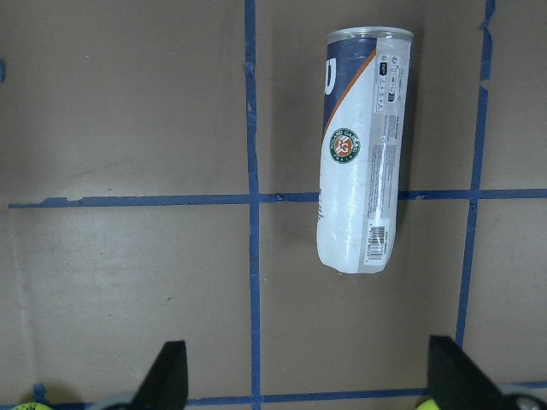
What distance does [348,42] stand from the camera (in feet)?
1.073

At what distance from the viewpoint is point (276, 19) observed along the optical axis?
1.248ft

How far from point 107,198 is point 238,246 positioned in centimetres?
14.3

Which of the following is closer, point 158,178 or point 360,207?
point 360,207

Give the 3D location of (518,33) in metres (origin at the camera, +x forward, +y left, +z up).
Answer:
(0.396, -0.242, 0.170)

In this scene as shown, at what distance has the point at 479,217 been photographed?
0.433 m

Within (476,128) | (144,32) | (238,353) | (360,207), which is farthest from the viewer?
(238,353)

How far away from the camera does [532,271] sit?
0.450 meters

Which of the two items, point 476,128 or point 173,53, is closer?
point 173,53

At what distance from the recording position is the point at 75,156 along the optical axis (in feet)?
1.295

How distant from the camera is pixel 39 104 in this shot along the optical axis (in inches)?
15.07

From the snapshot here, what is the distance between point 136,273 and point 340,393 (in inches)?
10.82

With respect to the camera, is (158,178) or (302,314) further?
(302,314)

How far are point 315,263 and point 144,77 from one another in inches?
10.20

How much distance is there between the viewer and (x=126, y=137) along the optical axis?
39.4 centimetres

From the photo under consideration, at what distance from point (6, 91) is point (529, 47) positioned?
1.709 ft

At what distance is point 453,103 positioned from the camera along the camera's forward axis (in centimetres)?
40.7

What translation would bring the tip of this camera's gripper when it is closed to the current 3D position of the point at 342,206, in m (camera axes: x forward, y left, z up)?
(0.193, -0.046, 0.056)

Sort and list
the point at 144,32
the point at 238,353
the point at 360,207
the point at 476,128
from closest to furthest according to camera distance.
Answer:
the point at 360,207 → the point at 144,32 → the point at 476,128 → the point at 238,353

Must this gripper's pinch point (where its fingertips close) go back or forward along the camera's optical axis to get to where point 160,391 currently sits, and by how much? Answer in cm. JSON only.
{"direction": "back", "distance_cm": 4.7}

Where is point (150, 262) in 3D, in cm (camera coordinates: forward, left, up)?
(42.1, 13.6, -6.4)

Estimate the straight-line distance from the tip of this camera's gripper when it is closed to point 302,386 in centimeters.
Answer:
34.1

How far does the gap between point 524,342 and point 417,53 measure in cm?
36.1

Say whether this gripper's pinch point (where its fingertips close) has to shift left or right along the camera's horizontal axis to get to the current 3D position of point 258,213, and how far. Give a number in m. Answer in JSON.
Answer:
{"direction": "left", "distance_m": 0.032}

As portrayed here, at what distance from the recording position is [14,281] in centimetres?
41.7

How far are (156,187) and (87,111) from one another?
0.098m

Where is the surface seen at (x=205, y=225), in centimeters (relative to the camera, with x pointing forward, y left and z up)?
(41.6, 7.7, -2.4)
